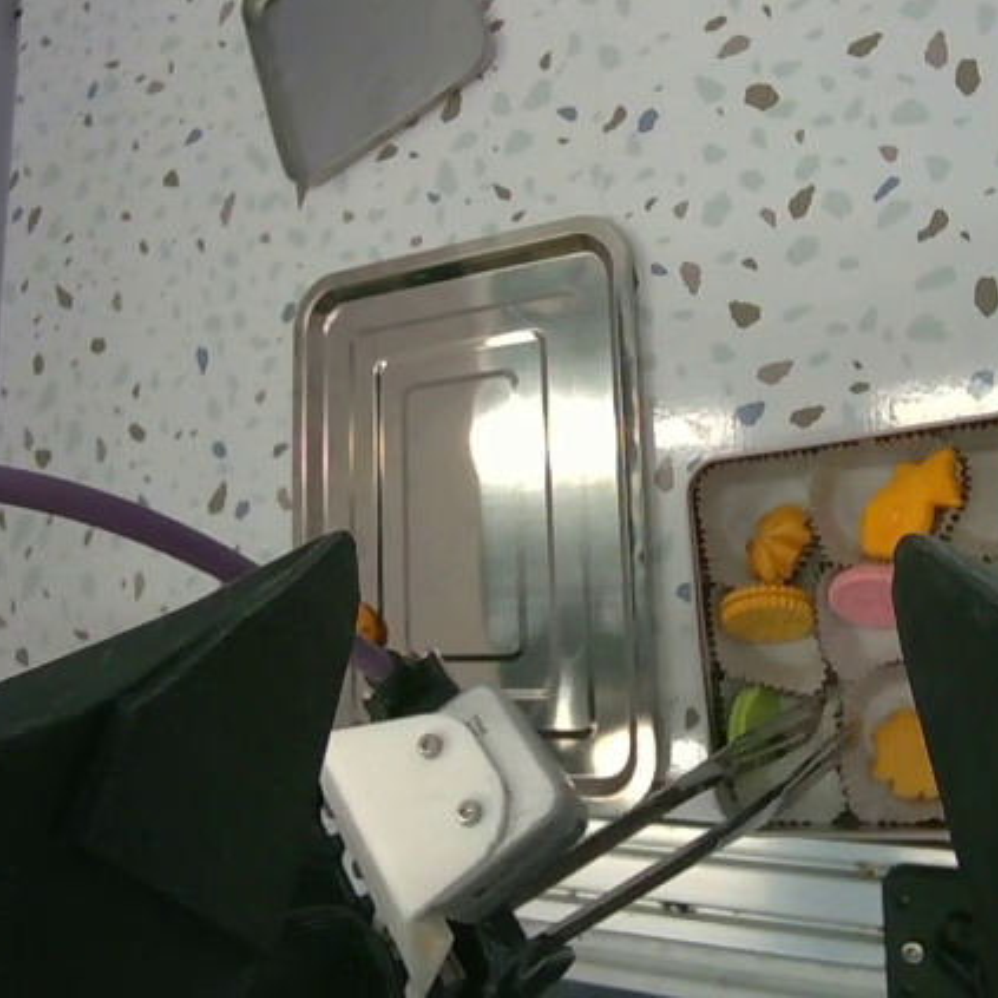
(1) Can you tell if your hand is to the left of the pink cookie near (862,591)?
Solution: yes
(2) Tell me: right or left, which direction moves the gripper away from the orange cookie near (904,508)?
Solution: left
(3) i'm wondering: would 30 centimetres forward leave the fingertips short of the orange cookie near (904,508)?
Solution: no
